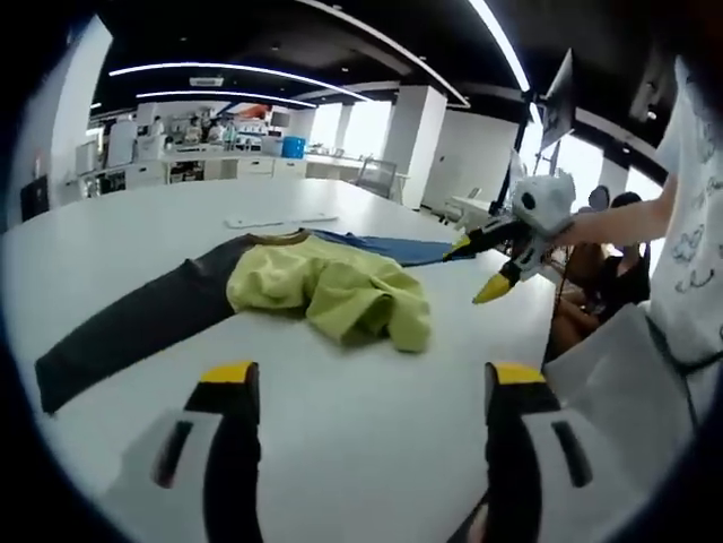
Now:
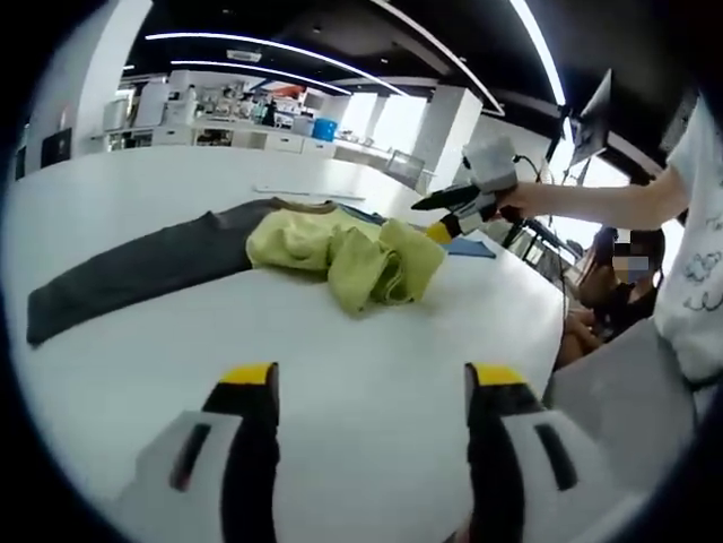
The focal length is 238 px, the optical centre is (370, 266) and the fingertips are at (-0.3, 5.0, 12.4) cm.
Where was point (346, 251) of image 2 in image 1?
[324, 285]
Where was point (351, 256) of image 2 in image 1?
[330, 288]
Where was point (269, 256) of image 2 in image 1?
[249, 300]
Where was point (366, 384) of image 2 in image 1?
[360, 413]
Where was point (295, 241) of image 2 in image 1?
[272, 282]
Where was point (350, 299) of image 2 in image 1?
[334, 333]
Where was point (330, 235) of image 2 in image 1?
[303, 273]
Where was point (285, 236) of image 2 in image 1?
[260, 280]
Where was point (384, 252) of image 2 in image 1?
[363, 278]
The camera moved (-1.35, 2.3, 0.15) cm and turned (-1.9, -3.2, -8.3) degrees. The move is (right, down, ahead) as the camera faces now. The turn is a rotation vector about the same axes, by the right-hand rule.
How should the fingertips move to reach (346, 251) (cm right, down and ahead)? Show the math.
Match in image 1: (324, 285)
Lens distortion: small
Without the rotation = (324, 285) rotated by (1.9, 3.2, 8.3) degrees = (336, 271)
Parallax in y = 271 - 251 = 20 px
Pixels from centre = 271 - 266 = 5 px
Depth = (focal length * move down - pixels from centre * move ahead) / parallax = (238 * 2.3 - 5 * 0.15) / 20 = (547.4 - 0.75) / 20 = 546.65 / 20 = 27.3 cm
Right of the camera = (x - centre x) * depth / focal length = (346 - 370) * 27.3 / 238 = -2.8 cm
Down from the camera = (y - centre y) * depth / focal length = (251 - 266) * 27.3 / 238 = -1.7 cm
From the fingertips = (right, down, depth) - fingertips = (-2.8, -1.7, 27.3) - (-0.3, 5.0, 12.4) = (-2.5, -6.7, 14.9) cm
Between the fingers? no
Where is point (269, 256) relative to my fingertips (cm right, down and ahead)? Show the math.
Match in image 1: (249, 300)
Lens distortion: too large to triangulate
Estimated depth: about 25.4 cm
Right of the camera: about -11.5 cm
Down from the camera: about -1.2 cm
From the fingertips = (right, down, depth) - fingertips = (-11.5, -1.2, 25.4) - (-0.3, 5.0, 12.4) = (-11.2, -6.2, 13.0) cm
Between the fingers? no
